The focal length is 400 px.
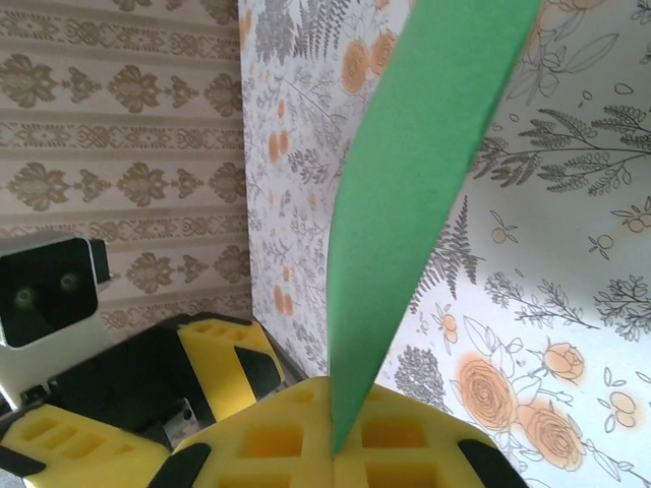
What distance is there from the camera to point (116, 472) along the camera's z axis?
11.9 cm

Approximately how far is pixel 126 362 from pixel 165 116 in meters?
0.518

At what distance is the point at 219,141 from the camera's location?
2.160 feet

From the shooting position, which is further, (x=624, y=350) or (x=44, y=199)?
(x=44, y=199)

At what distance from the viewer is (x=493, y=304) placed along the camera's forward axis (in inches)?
8.32

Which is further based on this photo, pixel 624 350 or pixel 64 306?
pixel 64 306

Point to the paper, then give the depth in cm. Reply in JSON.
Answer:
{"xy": [407, 203], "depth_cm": 5.3}

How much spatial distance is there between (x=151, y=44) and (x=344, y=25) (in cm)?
41.0

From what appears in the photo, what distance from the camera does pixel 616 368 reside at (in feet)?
0.515

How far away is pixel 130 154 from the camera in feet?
1.988

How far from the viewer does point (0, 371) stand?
17.3cm

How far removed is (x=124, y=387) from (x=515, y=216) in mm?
210

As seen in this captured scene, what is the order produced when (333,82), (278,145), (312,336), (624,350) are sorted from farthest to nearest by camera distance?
1. (278,145)
2. (312,336)
3. (333,82)
4. (624,350)

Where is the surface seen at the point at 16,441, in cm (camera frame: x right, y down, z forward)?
(-10.4, 6.6, 13.2)

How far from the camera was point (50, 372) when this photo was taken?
18.4 cm

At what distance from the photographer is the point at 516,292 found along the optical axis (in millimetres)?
197

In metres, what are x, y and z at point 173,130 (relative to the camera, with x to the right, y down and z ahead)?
(-0.246, -0.179, 0.626)
